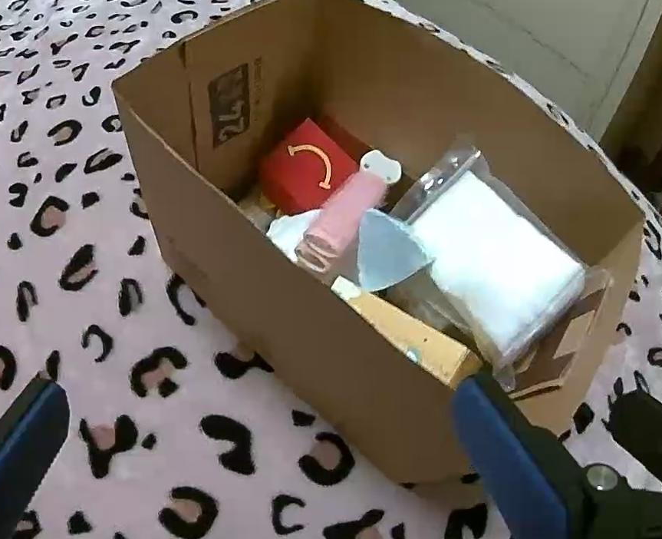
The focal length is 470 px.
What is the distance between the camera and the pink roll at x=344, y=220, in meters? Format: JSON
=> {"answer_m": 0.242}
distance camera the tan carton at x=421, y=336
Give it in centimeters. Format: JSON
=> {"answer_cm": 21.1}
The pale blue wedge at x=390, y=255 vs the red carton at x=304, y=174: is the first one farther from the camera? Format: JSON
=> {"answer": false}
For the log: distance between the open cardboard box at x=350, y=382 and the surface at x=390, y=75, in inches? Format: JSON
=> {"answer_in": 7.0}
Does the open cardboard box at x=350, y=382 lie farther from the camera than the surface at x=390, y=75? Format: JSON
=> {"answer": false}
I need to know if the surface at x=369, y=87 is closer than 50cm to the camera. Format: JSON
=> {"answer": true}
